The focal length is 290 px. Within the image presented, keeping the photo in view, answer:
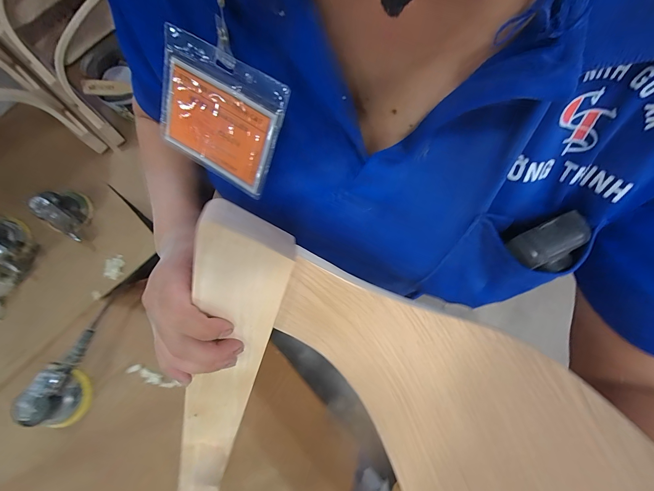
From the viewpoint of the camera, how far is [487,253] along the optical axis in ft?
0.631

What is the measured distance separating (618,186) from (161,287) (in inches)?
11.25

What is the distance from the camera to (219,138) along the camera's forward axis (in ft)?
0.722

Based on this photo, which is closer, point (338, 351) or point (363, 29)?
point (363, 29)

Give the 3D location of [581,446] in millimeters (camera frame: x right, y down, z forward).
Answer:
(159, 126, 183)

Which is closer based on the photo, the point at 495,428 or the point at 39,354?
the point at 495,428

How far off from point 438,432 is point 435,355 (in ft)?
0.187

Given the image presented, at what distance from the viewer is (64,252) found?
777 mm

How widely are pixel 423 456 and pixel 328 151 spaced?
0.790ft

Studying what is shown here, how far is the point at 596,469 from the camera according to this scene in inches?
6.92

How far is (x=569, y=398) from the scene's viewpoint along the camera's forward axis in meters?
0.193

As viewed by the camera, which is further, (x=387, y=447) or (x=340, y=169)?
(x=387, y=447)

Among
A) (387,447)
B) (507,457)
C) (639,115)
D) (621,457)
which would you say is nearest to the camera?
(639,115)

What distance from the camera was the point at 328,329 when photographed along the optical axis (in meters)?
0.246

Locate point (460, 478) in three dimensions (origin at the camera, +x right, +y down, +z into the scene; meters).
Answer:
(0.096, 0.168, 0.211)

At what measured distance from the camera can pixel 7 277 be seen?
71.0 centimetres

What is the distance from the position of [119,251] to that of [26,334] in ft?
0.867

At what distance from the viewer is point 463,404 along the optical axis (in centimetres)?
22.6

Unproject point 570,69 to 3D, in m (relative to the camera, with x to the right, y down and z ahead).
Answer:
(0.100, -0.072, 0.120)

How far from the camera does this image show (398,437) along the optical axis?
0.782ft

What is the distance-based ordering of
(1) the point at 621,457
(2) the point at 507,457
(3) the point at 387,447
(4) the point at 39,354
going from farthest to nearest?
(4) the point at 39,354, (3) the point at 387,447, (2) the point at 507,457, (1) the point at 621,457

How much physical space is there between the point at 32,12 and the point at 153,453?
109.3cm

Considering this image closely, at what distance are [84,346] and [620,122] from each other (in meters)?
0.855
